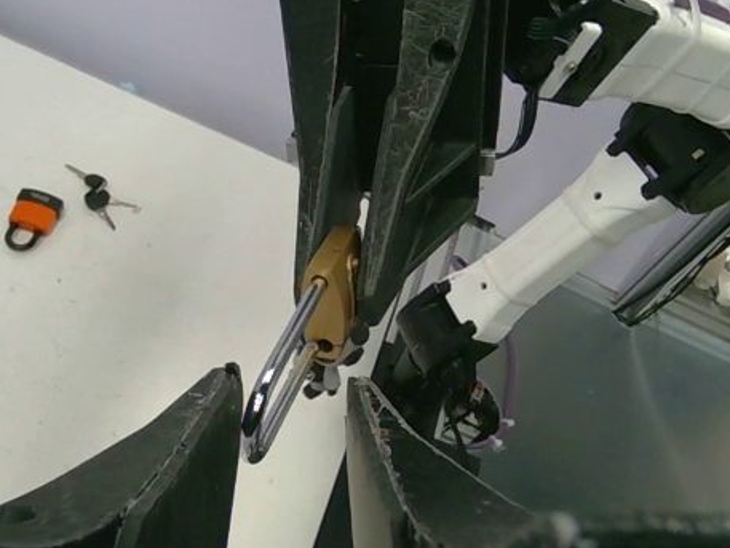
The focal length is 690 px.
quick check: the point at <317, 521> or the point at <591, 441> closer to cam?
The point at <317, 521>, it seems.
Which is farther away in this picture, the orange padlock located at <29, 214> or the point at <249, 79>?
The point at <249, 79> is farther.
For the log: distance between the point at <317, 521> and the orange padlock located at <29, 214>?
I'd say 430 millimetres.
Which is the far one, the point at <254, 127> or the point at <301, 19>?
The point at <254, 127> is the more distant one.
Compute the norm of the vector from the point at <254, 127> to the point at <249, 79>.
Approximately 70 millimetres.
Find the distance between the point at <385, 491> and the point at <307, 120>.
~151 millimetres
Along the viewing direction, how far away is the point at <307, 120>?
214 millimetres from the camera.
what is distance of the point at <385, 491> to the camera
83 millimetres from the camera.
